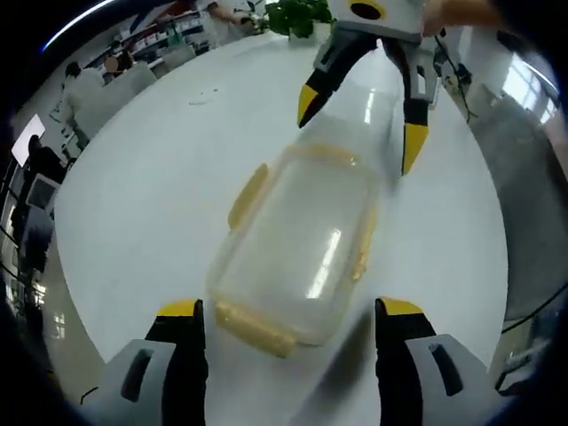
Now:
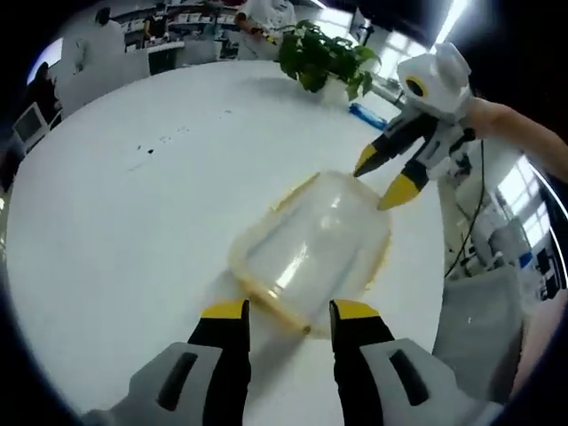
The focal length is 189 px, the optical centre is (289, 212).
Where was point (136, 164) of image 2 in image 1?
[206, 100]
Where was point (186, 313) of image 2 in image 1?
[303, 134]
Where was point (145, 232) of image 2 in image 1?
[244, 114]
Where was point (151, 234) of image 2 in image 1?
[250, 113]
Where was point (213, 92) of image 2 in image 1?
[230, 61]
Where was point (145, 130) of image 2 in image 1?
[196, 89]
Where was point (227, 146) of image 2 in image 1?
[272, 73]
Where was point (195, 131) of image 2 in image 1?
[241, 75]
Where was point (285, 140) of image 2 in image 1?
[308, 63]
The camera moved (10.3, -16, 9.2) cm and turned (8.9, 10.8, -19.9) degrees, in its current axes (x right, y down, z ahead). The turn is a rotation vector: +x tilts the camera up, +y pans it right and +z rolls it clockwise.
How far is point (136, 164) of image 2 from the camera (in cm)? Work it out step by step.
Match in image 1: (206, 100)
Lens distortion: too large to triangulate
Estimated depth ≈ 22.5 cm
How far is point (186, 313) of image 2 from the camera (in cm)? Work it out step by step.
Match in image 1: (303, 134)
Lens distortion: too large to triangulate
Estimated depth ≈ 14.7 cm
